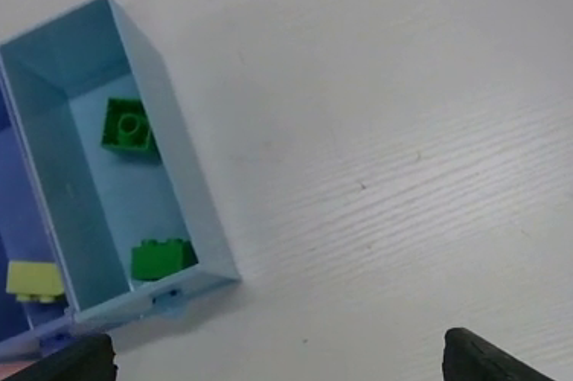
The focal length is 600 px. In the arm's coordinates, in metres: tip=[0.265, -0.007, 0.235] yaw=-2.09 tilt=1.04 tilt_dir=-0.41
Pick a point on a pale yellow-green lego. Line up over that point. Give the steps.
Pale yellow-green lego: pixel (32, 279)
Where the gripper would land: (358, 354)
Error right in the image ≈ -0.190 m
Error up in the image ≈ 0.047 m
Image right, in the arm's axes = (cos(yaw), sin(yaw)) = (cos(-2.09), sin(-2.09)) = (-0.496, -0.868)
Image up, in the arm's axes = (-sin(yaw), cos(yaw)) = (0.868, -0.496)
Move = error right × image right + error up × image up = -0.190 × (-0.496, -0.868) + 0.047 × (0.868, -0.496) = (0.135, 0.142) m
Target = tip + move = (0.265, -0.007) + (0.135, 0.142) = (0.400, 0.135) m
Length of the move = √(0.135² + 0.142²) = 0.196 m
Lined up already (within 0.02 m)? 0.196 ≥ 0.02, so no
